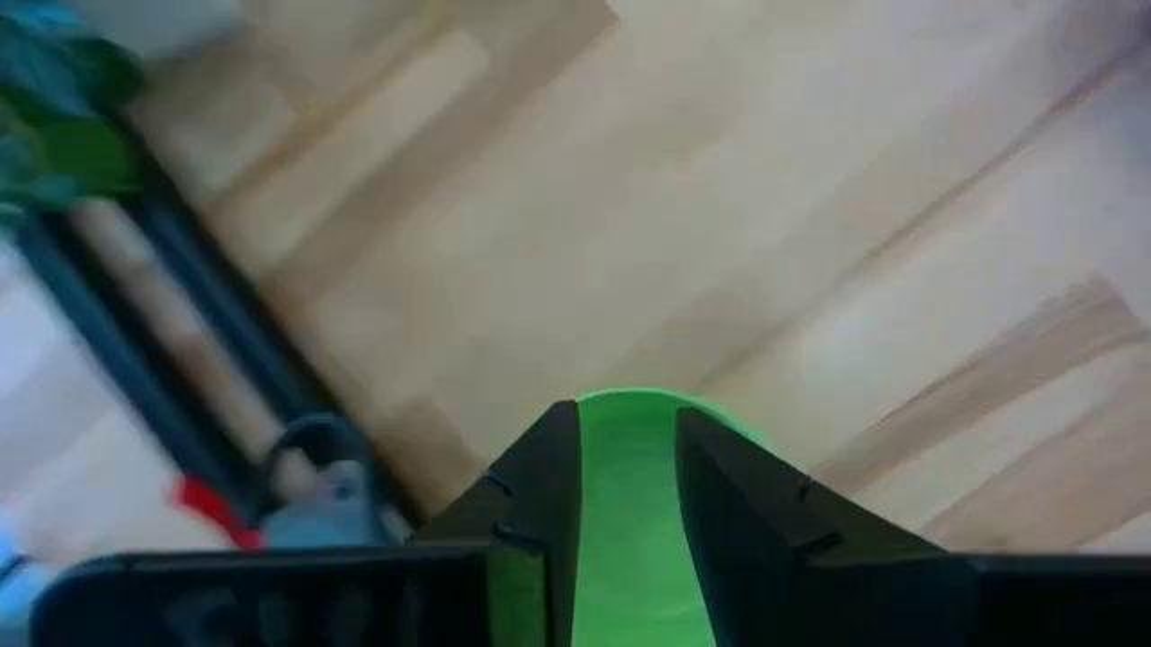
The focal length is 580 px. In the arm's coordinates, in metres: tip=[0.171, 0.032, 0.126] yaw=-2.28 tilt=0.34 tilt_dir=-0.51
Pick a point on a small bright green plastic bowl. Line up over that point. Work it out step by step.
Small bright green plastic bowl: pixel (641, 610)
Where the gripper would land: (628, 368)
Offset right in the picture ≈ 0.005 m
Offset up in the picture ≈ -0.098 m
Picture right, in the arm's axes = (cos(yaw), sin(yaw)) = (cos(-2.28), sin(-2.28)) = (-0.651, -0.759)
Picture up, in the arm's axes = (-sin(yaw), cos(yaw)) = (0.759, -0.651)
Move = offset right · picture right + offset up · picture up = 0.005 · (-0.651, -0.759) + (-0.098) · (0.759, -0.651) = (-0.078, 0.060) m
Target = tip + move = (0.171, 0.032) + (-0.078, 0.060) = (0.093, 0.092) m
Length of the move = √((-0.078)² + 0.060²) = 0.098 m
Lined up before the move (within 0.02 m)? 0.098 ≥ 0.02, so no
